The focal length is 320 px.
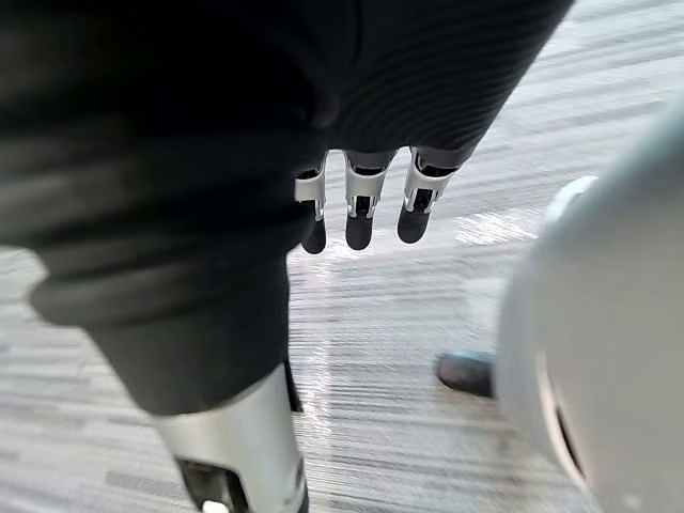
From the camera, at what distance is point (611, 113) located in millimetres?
536

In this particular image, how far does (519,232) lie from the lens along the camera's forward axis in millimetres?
535

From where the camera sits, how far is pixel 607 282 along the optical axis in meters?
0.126

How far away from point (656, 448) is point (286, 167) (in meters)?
0.178

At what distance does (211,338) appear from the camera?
0.061 metres

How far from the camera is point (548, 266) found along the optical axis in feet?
0.498

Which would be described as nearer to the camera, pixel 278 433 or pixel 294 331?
pixel 278 433

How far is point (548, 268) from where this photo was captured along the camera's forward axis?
15.2cm

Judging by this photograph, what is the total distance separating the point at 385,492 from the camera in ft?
1.667

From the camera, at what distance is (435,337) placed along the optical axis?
538 millimetres

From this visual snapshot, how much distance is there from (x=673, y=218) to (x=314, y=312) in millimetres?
547

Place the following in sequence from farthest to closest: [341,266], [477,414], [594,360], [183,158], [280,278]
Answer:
[341,266] > [477,414] > [594,360] > [280,278] > [183,158]

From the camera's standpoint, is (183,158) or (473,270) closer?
(183,158)

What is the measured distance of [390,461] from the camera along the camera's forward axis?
1.694 ft

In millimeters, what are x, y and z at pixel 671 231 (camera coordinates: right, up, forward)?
(112, 13, 105)

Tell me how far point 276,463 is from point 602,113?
0.730 meters

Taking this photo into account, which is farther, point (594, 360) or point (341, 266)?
point (341, 266)

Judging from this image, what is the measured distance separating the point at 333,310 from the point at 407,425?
22.9 cm

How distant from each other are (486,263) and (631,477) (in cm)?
43.0

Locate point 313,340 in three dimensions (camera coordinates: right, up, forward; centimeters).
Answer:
(-3.7, -13.4, 60.9)

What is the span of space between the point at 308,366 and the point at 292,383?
0.535 meters

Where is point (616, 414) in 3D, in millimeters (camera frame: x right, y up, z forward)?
(122, -62, 138)

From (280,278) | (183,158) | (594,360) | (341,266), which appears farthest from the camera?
(341,266)
